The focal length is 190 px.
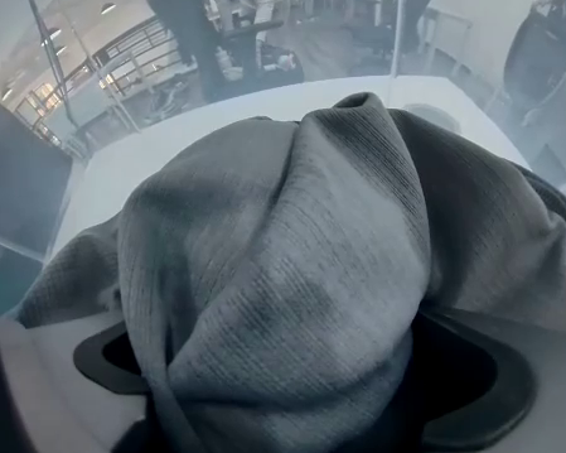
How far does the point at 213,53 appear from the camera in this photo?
0.49 meters

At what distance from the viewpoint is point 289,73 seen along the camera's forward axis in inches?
23.07

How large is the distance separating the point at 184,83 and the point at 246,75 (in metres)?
0.23

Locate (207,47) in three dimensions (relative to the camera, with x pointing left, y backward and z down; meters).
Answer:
(0.259, -0.466, -0.605)

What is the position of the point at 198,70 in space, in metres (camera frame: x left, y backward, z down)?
(0.304, -0.522, -0.555)

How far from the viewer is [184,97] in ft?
1.94

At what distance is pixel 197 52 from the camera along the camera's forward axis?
472 millimetres

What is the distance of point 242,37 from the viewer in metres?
0.46

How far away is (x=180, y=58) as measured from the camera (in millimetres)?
476

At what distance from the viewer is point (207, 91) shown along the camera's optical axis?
591mm

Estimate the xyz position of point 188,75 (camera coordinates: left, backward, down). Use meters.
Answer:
(0.345, -0.528, -0.543)

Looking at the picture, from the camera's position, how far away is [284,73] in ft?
1.91

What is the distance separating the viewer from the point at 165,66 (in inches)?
19.02

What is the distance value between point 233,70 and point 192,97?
19.3 centimetres
